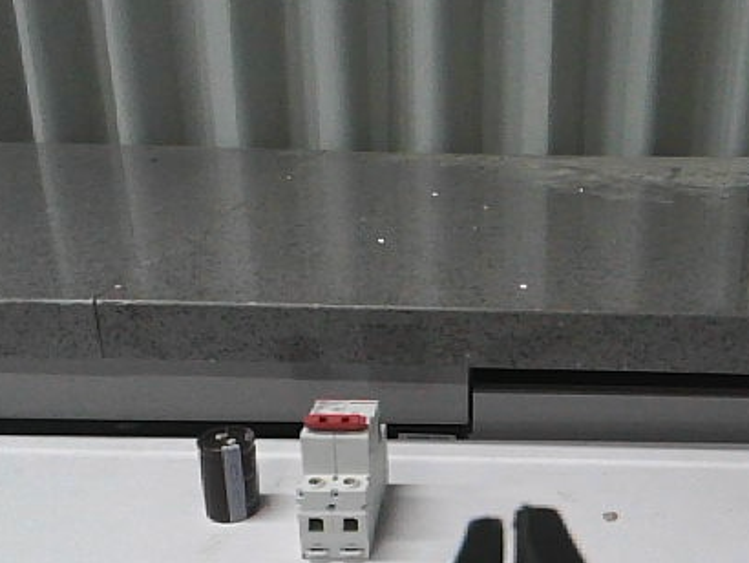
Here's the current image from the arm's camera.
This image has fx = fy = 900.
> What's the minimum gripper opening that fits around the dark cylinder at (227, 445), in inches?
1.1 inches
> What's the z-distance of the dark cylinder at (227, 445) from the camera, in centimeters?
47.7 centimeters
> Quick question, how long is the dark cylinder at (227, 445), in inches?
2.0 inches
